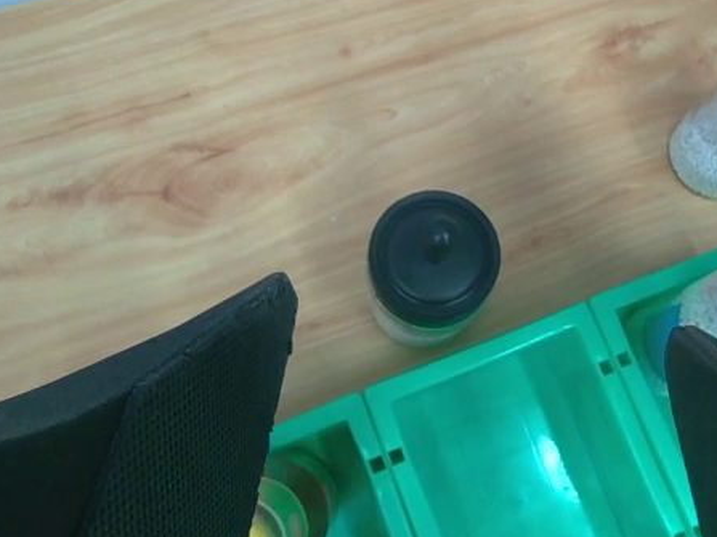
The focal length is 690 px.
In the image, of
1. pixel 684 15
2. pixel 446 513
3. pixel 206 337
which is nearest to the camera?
pixel 206 337

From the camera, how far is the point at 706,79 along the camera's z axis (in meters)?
0.45

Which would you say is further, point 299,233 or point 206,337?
point 299,233

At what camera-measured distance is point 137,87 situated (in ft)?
1.50

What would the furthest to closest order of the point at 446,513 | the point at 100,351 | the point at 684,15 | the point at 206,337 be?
the point at 684,15 > the point at 100,351 > the point at 446,513 > the point at 206,337

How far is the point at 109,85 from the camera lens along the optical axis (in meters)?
0.46

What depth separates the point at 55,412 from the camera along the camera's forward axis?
3.28 inches

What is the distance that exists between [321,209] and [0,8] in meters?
0.24

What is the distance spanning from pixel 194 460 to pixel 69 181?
1.252 ft

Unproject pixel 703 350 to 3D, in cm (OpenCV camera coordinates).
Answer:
(6.4, 1.5, 12.0)

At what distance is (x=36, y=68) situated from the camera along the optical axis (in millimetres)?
462

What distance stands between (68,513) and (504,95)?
42.0cm

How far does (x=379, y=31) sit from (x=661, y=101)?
198mm

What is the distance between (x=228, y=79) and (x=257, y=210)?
9.0cm

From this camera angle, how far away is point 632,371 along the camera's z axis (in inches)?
13.00

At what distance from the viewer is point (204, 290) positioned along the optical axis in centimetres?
43.0

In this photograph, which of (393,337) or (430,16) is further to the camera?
(430,16)

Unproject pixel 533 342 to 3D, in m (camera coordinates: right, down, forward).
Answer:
(0.087, 0.037, 0.338)

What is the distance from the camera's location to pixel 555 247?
1.398 feet

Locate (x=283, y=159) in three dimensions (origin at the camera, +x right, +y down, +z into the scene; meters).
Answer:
(-0.045, -0.068, 0.445)

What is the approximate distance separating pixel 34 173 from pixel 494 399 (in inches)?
12.05

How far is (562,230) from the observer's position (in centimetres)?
42.8

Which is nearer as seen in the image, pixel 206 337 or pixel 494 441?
pixel 206 337
